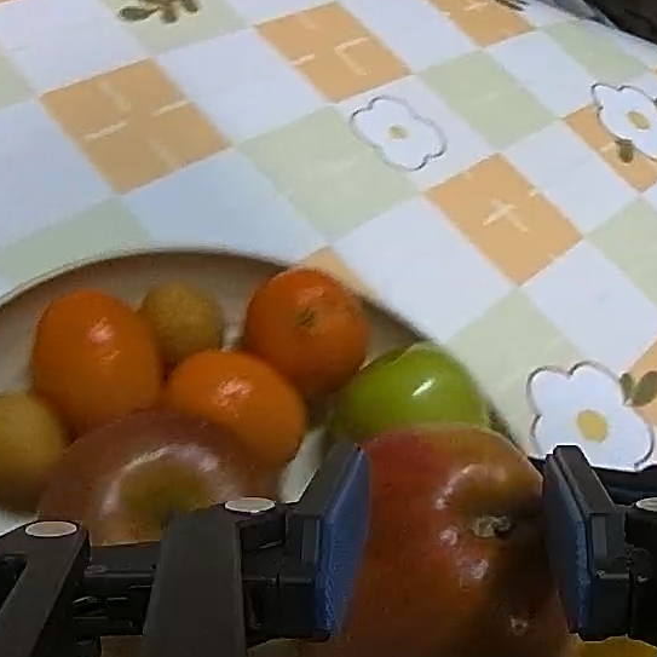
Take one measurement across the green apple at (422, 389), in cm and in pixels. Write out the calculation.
True size ≈ 4.0 cm
Edge pixels: (336, 398), (475, 384)
Apparent size = √((475 − 336)² + (398 − 384)²) = 140 px
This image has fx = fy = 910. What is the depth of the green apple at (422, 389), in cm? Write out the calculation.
Depth = focal length × true size ÷ apparent size = 910 × 4.0 ÷ 140 = 26.0 cm
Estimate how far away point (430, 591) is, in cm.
14.9
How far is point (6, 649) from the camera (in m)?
0.069
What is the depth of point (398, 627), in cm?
14.9
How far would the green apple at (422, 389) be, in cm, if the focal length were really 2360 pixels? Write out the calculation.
Depth = focal length × true size ÷ apparent size = 2360 × 4.0 ÷ 140 = 67.4 cm
